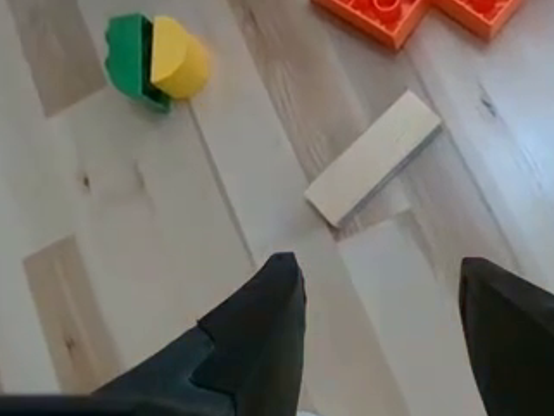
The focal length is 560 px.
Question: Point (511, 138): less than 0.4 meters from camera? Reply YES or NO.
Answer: YES

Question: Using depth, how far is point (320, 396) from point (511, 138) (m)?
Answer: 0.163 meters

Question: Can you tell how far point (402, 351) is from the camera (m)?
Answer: 0.278 meters

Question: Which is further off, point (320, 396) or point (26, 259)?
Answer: point (26, 259)

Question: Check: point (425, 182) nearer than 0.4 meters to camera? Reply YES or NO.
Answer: YES

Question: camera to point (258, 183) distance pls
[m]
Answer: 0.313 meters

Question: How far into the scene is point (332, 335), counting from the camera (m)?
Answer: 0.291 meters

